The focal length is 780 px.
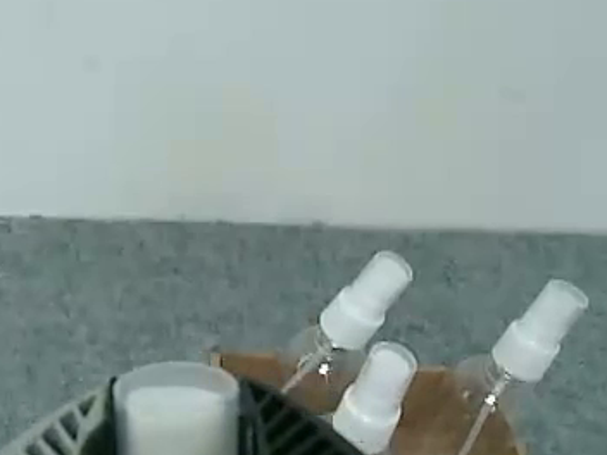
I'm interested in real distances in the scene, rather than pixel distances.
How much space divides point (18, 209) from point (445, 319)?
0.289m

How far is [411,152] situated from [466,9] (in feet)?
0.331

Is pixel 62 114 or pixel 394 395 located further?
pixel 62 114

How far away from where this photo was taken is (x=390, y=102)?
507mm

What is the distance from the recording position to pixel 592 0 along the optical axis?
47.7 cm

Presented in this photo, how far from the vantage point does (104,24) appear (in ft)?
1.438

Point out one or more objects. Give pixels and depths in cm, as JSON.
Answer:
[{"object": "pale wall", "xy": [223, 19], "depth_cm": 44.9}]

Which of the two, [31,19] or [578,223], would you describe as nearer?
[31,19]

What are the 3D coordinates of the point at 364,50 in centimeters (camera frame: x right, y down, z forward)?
(3.6, -10.4, 47.8)

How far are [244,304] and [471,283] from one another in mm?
165

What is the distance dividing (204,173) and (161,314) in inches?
4.19

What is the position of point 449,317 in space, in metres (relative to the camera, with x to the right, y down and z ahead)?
(0.093, 0.059, 0.511)

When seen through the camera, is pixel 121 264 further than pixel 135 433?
Yes

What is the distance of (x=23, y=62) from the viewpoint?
44.4 centimetres

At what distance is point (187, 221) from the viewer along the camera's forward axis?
53.4 centimetres

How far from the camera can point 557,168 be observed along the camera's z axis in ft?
1.847

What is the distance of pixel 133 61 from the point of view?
0.456 meters

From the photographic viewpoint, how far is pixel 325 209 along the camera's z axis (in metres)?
0.553
